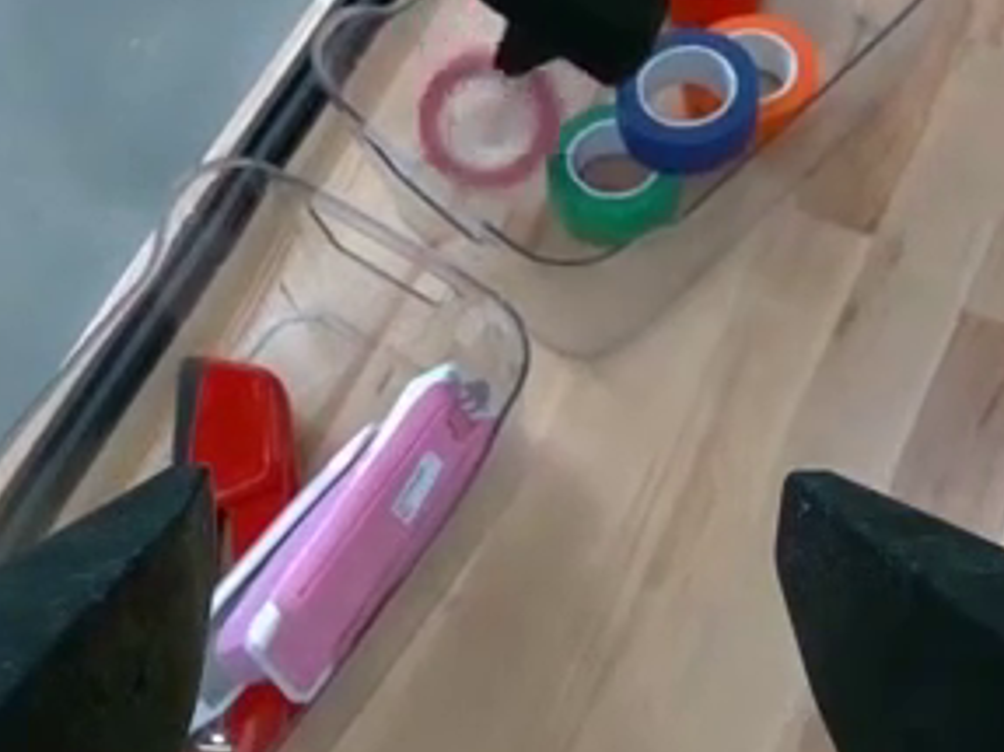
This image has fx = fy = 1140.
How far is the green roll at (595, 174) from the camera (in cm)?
51.6
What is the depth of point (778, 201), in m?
0.516
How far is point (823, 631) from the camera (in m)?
0.098
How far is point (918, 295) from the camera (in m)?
0.483
